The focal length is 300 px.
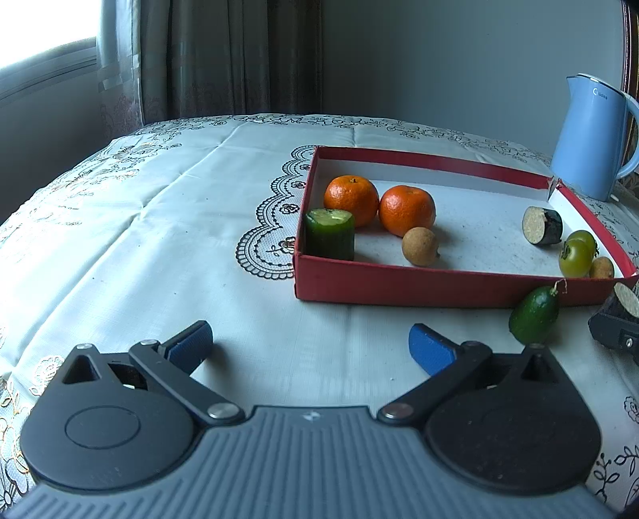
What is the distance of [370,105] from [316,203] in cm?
106.6

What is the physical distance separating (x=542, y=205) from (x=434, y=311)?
0.263m

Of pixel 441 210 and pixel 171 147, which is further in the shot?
pixel 171 147

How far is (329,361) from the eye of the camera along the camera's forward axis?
0.142m

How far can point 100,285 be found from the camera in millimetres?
174

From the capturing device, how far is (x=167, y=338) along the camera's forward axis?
14.7 cm

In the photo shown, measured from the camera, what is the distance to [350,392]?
0.127m

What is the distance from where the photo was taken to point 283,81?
1032 millimetres

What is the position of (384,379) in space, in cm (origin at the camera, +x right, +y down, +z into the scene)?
(3.5, 6.1, 13.3)

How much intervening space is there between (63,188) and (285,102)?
957 mm

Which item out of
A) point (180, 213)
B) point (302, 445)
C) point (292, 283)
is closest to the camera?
point (302, 445)

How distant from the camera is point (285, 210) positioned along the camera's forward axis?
25.7 cm

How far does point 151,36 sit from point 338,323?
0.759 metres

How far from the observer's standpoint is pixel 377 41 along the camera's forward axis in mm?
944

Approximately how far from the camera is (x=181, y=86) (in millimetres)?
610

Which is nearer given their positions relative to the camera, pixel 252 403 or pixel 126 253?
pixel 252 403

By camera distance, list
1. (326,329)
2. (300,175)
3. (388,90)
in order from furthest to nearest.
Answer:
(388,90)
(300,175)
(326,329)

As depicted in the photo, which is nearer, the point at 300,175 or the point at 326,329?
the point at 326,329

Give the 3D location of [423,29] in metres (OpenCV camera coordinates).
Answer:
(0.425, -0.858, 0.841)

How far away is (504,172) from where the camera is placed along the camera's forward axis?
0.288m

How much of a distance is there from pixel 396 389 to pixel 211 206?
21.6 cm

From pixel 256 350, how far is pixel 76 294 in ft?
0.476

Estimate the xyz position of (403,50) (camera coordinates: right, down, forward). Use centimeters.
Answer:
(35.5, -79.2, 92.3)
